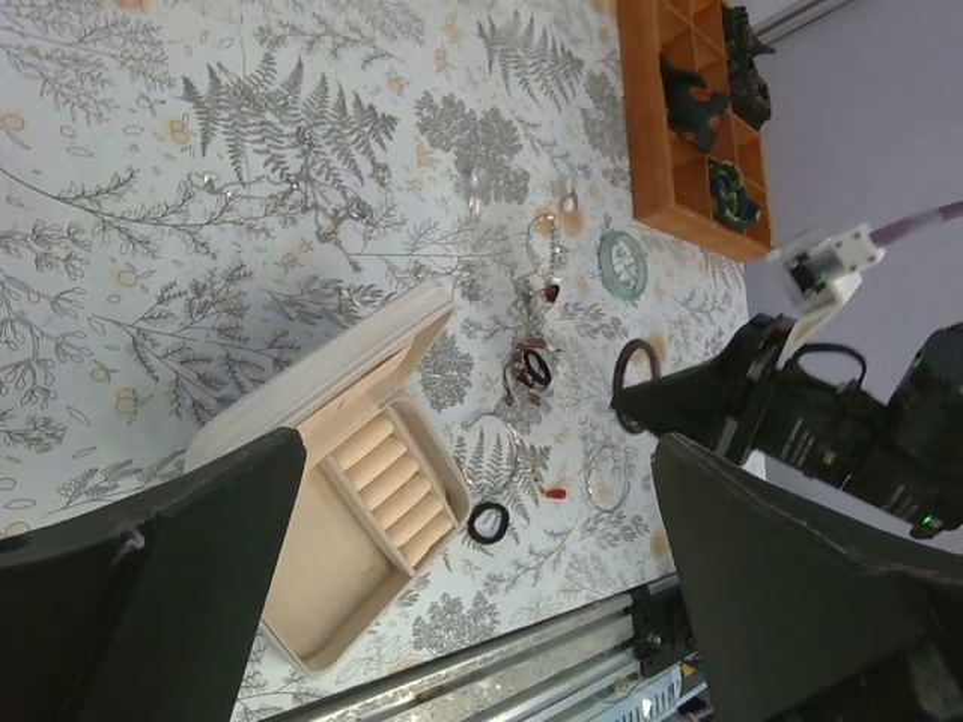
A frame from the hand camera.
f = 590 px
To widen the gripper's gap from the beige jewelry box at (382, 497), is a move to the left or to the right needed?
Right
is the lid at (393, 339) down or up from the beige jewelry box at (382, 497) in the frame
Up
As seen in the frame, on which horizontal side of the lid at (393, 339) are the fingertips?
Right
